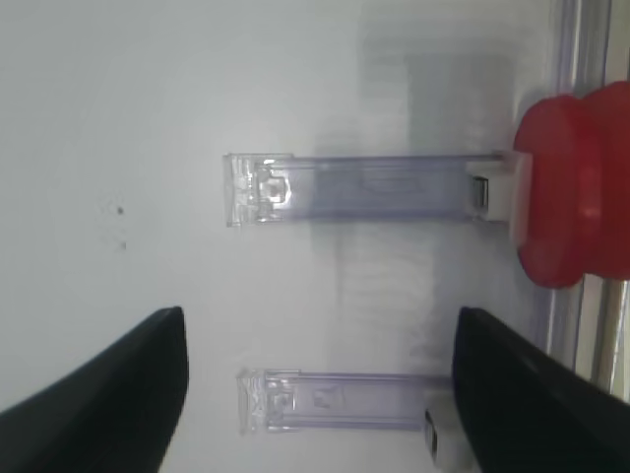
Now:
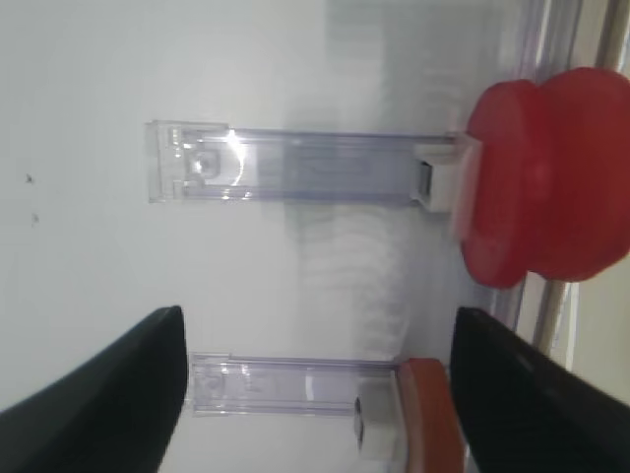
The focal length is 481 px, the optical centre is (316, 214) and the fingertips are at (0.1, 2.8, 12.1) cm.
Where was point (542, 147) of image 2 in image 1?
[593, 152]
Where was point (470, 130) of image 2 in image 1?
[516, 146]
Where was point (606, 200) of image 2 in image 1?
out of view
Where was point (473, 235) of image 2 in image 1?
[530, 240]
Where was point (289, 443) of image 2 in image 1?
[358, 459]
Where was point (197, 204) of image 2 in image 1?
[267, 227]
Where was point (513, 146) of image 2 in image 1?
[565, 153]
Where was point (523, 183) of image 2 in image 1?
[576, 188]
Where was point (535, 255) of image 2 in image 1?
[593, 253]
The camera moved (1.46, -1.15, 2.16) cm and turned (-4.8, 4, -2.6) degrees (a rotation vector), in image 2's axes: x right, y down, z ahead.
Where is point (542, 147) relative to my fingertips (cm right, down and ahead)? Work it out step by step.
Match in image 1: (593, 152)
Lens distortion: small
Without the rotation = (593, 152) rotated by (4.8, -4, 2.6) degrees = (557, 125)
Disparity in y = 125 − 147 = -22 px
Pixels from centre = 125 − 214 = -89 px
Depth = (focal length × move down − pixels from centre × move ahead) ÷ disparity = (481 × (-1.15) − (-89) × 2.16) ÷ (-22) = (-553.15 − (-192.24)) ÷ (-22) = -360.91 ÷ (-22) = 16.4 cm
Right of the camera = (x − centre x) × depth ÷ focal length = (542 − 316) × 16.4 ÷ 481 = 7.7 cm
Down from the camera = (y − centre y) × depth ÷ focal length = (147 − 214) × 16.4 ÷ 481 = -2.3 cm
Offset = (right, down, depth) − fingertips = (7.7, -2.3, 16.4) − (0.1, 2.8, 12.1) = (7.6, -5.1, 4.3) cm
Between the fingers? no
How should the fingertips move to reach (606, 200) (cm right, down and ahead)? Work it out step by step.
Match in image 1: out of view, so can't triangulate
Depth ≈ 15.6 cm
Right of the camera = (x − centre x) × depth ÷ focal length = (606 − 316) × 15.6 ÷ 481 = 9.4 cm
Down from the camera = (y − centre y) × depth ÷ focal length = (200 − 214) × 15.6 ÷ 481 = -0.5 cm
Offset = (right, down, depth) − fingertips = (9.4, -0.5, 15.6) − (0.1, 2.8, 12.1) = (9.3, -3.3, 3.5) cm
Between the fingers? no
